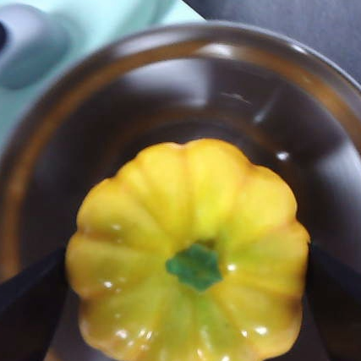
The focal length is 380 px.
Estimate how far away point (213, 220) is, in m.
0.101
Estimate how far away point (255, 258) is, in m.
0.100
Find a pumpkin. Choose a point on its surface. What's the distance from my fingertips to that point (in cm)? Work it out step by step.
Where the fingertips would meet: pixel (188, 259), depth ≈ 12.3 cm
Pumpkin: pixel (190, 251), depth ≈ 9.7 cm
Ahead = object depth − fingertip depth = 9.7 − 12.3 = -2.6 cm
Right of the fingertips ≈ 0.0 cm
Down from the fingertips ≈ -0.8 cm
Total distance = √(ahead² + right² + down²) = √((-2.6)² + 0.0² + (-0.8)²) = 2.7 cm
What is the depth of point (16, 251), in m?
0.144
